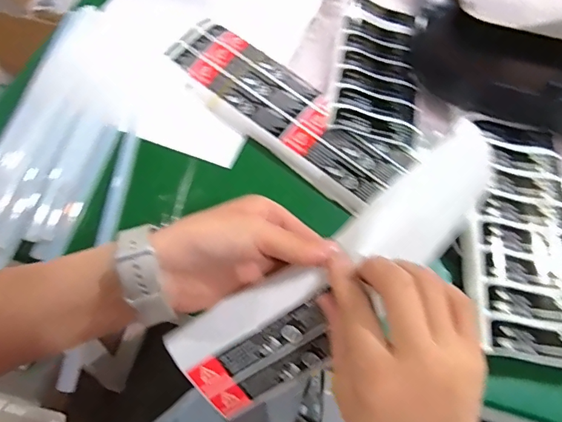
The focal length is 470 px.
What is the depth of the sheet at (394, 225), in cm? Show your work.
Edges: (190, 383), (491, 164)
Physical size ≈ 24.2 cm
Size in pixels = √((491 - 190)² + (383 - 164)²) = 372 px
Depth = focal length · physical size / size in pixels = 470 · 24.2 / 372 = 30.6 cm
